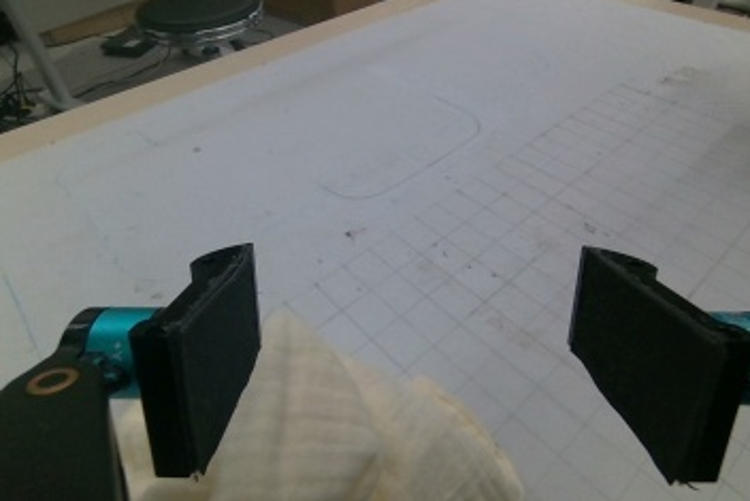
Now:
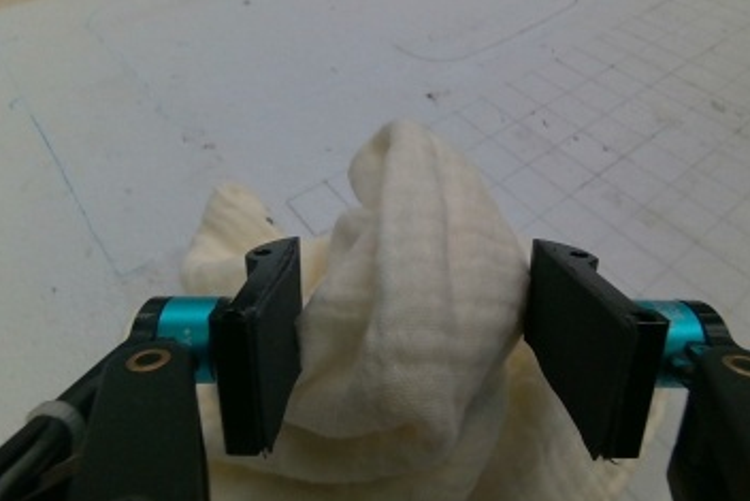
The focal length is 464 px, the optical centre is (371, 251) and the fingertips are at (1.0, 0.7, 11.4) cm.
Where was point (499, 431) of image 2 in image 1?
out of view
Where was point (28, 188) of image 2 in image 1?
out of view
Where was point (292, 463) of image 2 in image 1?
out of view
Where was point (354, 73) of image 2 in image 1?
[285, 215]
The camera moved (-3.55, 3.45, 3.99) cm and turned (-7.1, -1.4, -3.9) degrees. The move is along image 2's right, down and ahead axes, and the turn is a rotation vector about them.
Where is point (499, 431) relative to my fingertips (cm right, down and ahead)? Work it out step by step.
Match in image 1: out of view, so can't triangulate
Depth by eye ≈ 11.1 cm
Right of the camera = (x − centre x) × depth / focal length = (499 − 371) × 11.1 / 464 = 3.1 cm
Down from the camera = (y − centre y) × depth / focal length = (431 − 251) × 11.1 / 464 = 4.3 cm
From the fingertips = (right, down, depth) − fingertips = (3.1, 4.3, 11.1) − (1.0, 0.7, 11.4) = (2.1, 3.6, -0.3) cm
Between the fingers? no
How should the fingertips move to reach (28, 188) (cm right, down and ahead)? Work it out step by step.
Match in image 1: out of view, so can't triangulate
Depth by eye ≈ 20.4 cm
Right of the camera = (x − centre x) × depth / focal length = (28 − 371) × 20.4 / 464 = -15.1 cm
Down from the camera = (y − centre y) × depth / focal length = (188 − 251) × 20.4 / 464 = -2.8 cm
From the fingertips = (right, down, depth) − fingertips = (-15.1, -2.8, 20.4) − (1.0, 0.7, 11.4) = (-16.1, -3.5, 9.0) cm
Between the fingers? no
